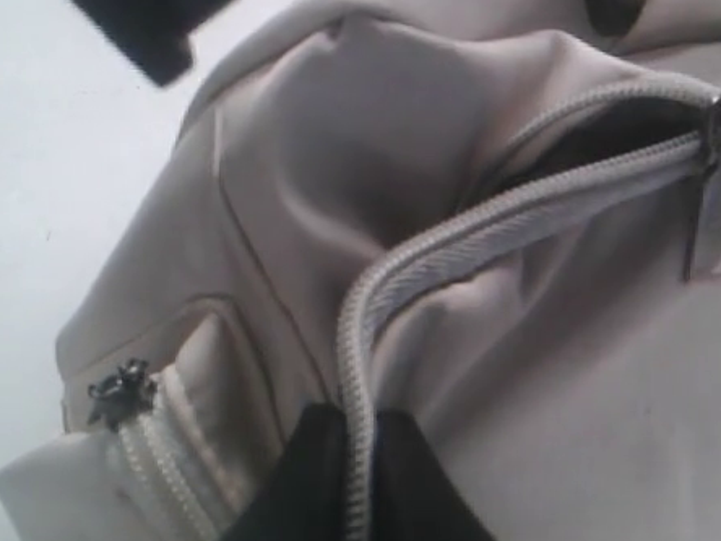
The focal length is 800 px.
relative depth pixel column 327, row 65 wrt pixel column 309, row 520 - 5.1 centimetres
range to pixel column 244, row 169 - 13.5 centimetres
pixel column 106, row 103 farther than pixel column 319, row 168 by - 20.4 centimetres
sensor-to-pixel column 23, row 103 distance - 33.1 centimetres
pixel column 96, row 197 camera distance - 32.4 centimetres
